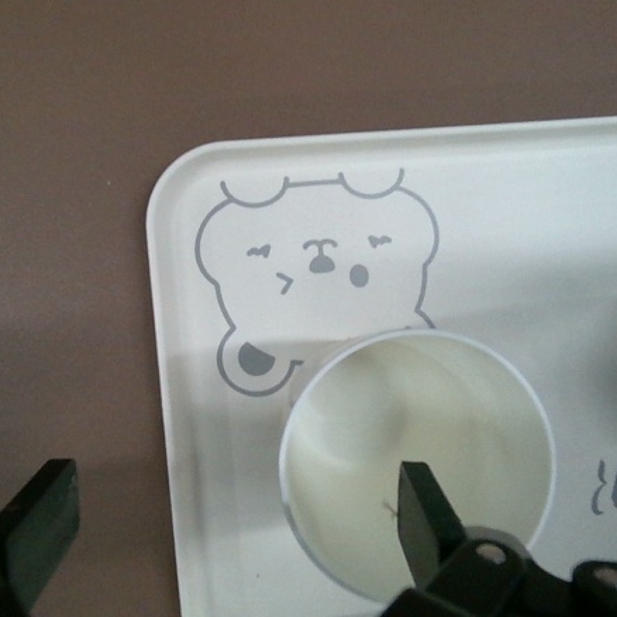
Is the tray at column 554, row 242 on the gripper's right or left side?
Right.
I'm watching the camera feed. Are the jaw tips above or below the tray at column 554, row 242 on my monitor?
Below.
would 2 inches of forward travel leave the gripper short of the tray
Yes.
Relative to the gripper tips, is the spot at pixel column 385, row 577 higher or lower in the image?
Lower.
